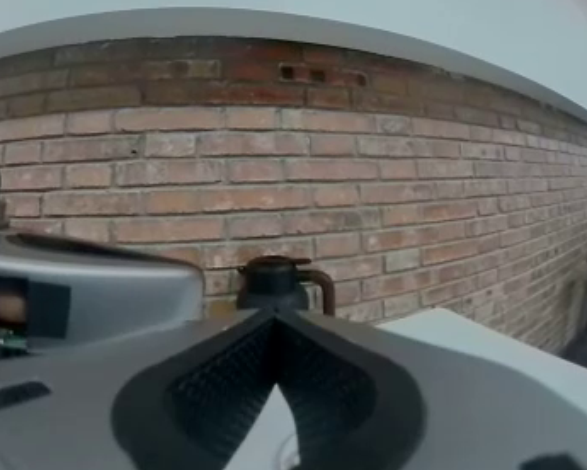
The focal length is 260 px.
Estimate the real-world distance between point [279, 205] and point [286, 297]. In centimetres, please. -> Around 19.5 cm, point to point.
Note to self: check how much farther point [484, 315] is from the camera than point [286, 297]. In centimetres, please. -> Point [484, 315] is farther by 31.2 cm.
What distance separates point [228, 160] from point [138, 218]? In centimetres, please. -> approx 21.8 cm
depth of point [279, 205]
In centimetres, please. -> It's about 53.6 cm away.
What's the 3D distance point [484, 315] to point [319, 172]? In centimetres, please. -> roughly 74.0 cm
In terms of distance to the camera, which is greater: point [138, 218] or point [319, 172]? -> It would be point [319, 172].
